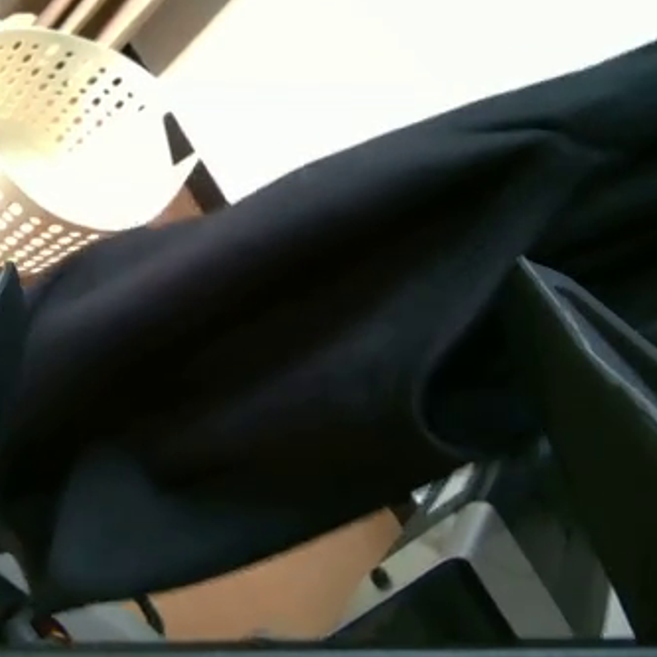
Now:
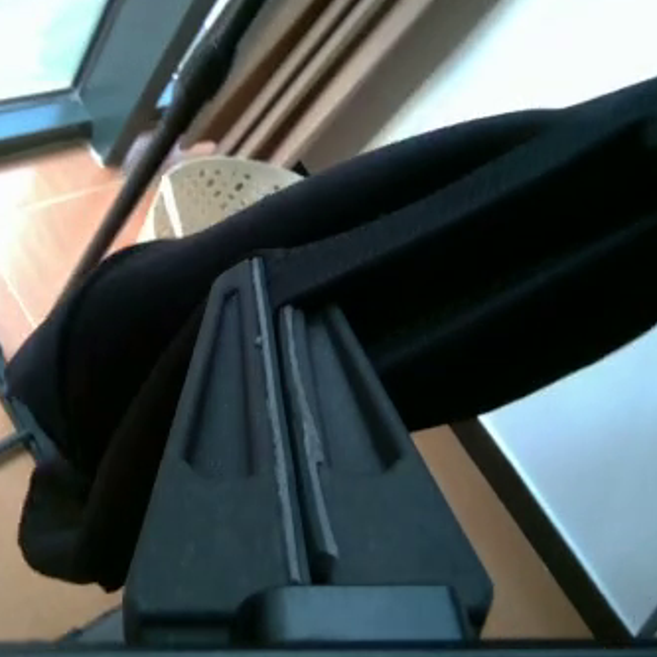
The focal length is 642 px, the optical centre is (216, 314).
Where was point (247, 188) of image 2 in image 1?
[70, 67]
